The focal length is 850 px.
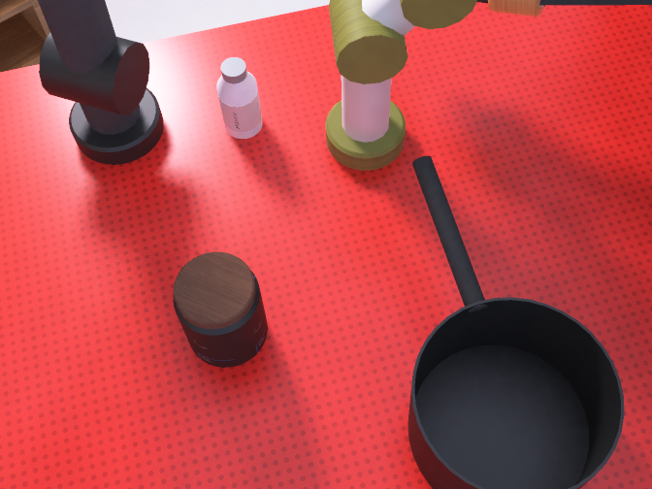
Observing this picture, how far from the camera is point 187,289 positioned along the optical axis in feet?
2.828

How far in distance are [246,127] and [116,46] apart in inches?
7.55

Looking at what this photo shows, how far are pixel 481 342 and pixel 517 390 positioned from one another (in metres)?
0.064

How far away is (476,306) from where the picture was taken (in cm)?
84.7

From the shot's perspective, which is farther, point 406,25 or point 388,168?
point 388,168

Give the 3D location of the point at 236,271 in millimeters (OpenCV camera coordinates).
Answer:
(-92, 27, 871)

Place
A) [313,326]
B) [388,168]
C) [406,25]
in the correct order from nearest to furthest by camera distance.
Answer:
[406,25] < [313,326] < [388,168]

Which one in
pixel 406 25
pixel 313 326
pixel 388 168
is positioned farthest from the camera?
pixel 388 168

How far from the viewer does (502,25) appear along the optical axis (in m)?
1.177

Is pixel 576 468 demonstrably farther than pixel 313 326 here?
No

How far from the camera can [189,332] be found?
876 mm

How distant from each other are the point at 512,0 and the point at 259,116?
1.120 feet

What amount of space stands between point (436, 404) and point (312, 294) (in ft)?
0.623

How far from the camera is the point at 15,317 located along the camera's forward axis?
98.1 centimetres

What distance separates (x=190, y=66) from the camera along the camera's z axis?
1.156 metres

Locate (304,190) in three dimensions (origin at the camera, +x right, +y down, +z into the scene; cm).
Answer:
(-2.7, -6.7, 105.4)

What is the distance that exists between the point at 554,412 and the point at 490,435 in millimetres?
74

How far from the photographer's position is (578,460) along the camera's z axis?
2.883ft

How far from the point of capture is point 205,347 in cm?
89.5

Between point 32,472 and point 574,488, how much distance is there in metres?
0.547

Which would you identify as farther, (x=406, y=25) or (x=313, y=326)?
(x=313, y=326)

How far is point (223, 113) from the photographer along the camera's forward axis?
3.492ft

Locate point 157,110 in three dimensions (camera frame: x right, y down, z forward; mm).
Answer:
(-213, -170, 1080)
